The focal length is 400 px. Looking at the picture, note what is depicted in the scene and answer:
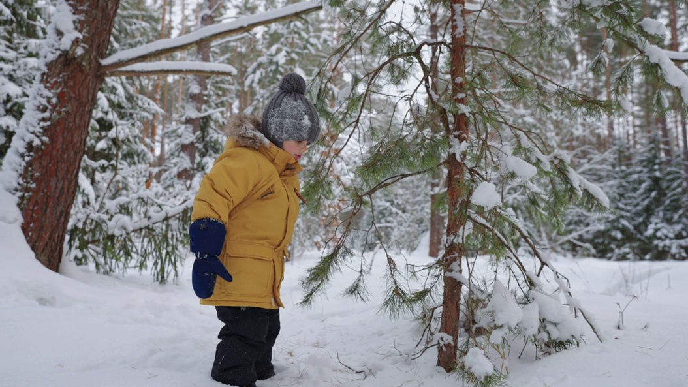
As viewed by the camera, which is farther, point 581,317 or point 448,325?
point 581,317

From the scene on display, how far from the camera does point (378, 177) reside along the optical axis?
2.58m

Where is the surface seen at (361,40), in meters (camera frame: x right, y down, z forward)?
(0.13, -1.10, 2.89)

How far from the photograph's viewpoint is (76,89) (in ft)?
12.3

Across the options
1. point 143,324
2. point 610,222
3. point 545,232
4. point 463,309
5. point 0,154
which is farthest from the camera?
point 610,222

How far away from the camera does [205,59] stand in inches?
368

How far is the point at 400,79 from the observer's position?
9.47 feet

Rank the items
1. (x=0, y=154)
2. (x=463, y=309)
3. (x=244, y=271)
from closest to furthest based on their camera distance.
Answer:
(x=244, y=271), (x=463, y=309), (x=0, y=154)

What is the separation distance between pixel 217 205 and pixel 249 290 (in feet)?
1.74

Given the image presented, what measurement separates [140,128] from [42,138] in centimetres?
635

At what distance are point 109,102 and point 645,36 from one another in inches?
302

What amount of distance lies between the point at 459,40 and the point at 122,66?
10.3 ft

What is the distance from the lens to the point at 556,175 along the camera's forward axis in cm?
254

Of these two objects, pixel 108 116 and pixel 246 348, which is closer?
pixel 246 348

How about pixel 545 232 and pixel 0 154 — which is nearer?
pixel 0 154

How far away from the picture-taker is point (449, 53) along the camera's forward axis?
113 inches

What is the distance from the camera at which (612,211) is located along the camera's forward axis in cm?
250

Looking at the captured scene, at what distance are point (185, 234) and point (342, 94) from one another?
3.11 m

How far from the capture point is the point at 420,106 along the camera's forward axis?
8.59 feet

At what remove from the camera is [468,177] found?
8.76 ft

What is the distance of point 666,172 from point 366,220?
47.6ft

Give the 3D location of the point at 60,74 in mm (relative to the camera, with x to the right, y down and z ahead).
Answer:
(-2656, -1109, 3707)

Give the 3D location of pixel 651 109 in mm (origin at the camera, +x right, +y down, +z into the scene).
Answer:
(1876, -507, 2450)
